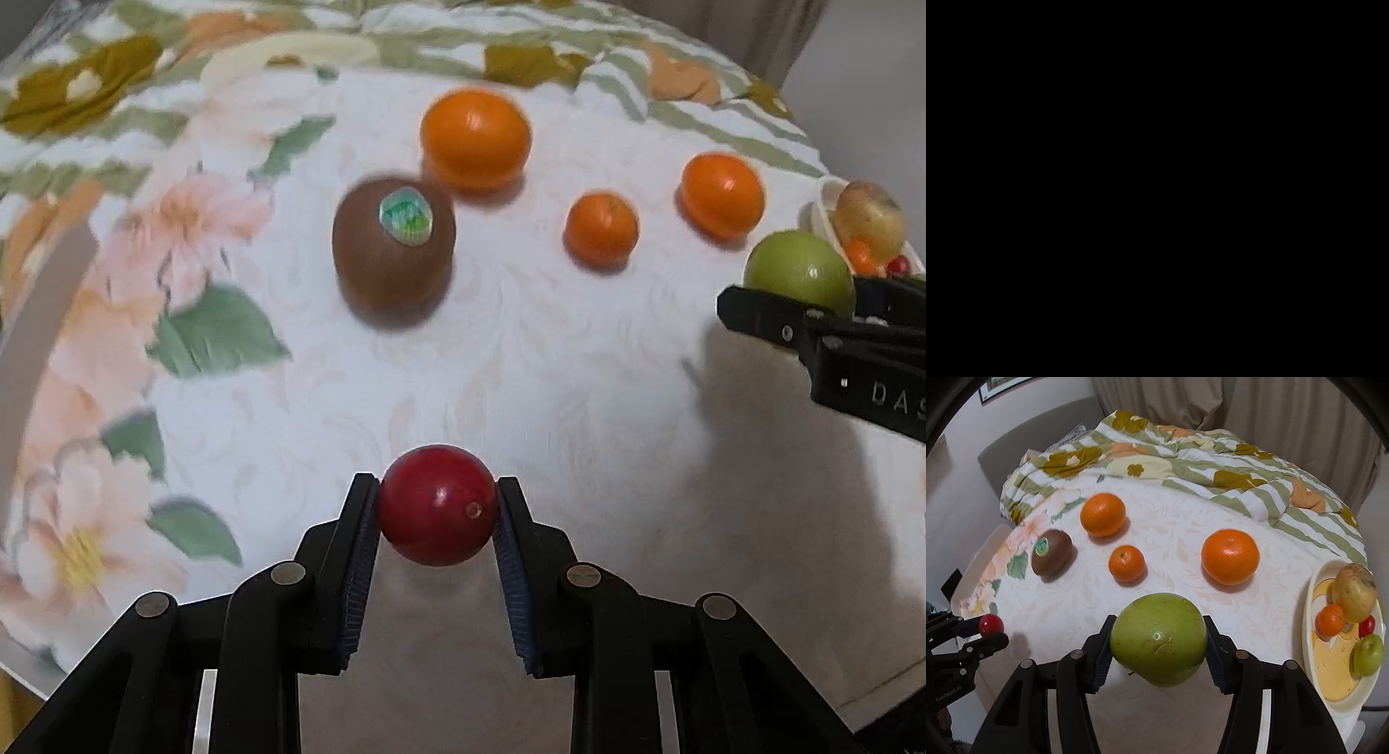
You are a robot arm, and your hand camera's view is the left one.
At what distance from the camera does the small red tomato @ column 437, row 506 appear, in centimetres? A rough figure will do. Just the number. 10
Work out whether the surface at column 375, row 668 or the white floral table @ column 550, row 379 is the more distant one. white floral table @ column 550, row 379
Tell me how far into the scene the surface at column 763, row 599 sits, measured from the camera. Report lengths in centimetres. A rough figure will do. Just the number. 16
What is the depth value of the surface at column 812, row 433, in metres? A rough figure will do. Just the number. 0.20
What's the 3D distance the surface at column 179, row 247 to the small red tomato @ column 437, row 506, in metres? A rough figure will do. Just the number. 0.19
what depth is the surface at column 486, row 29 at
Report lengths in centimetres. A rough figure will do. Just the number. 68
